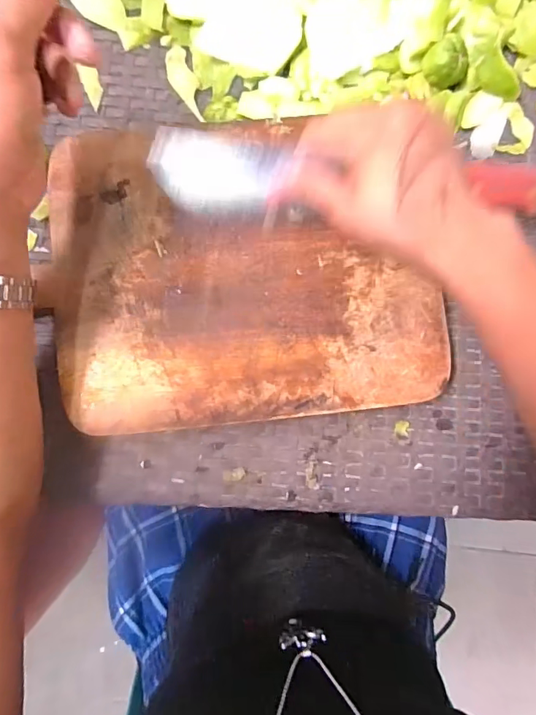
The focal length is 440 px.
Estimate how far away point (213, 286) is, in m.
0.34
